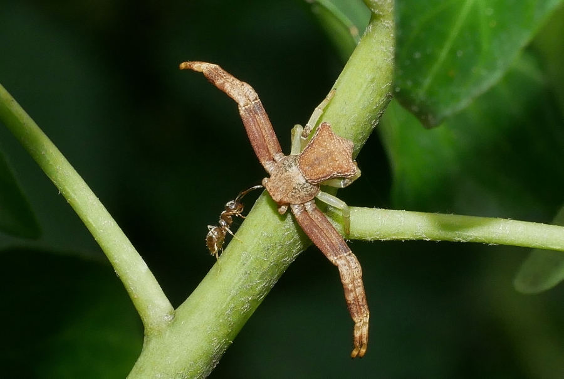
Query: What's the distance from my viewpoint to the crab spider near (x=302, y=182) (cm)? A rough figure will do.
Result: About 4cm from the camera.
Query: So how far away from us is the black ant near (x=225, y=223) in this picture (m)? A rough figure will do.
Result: Roughly 0.06m from the viewpoint.
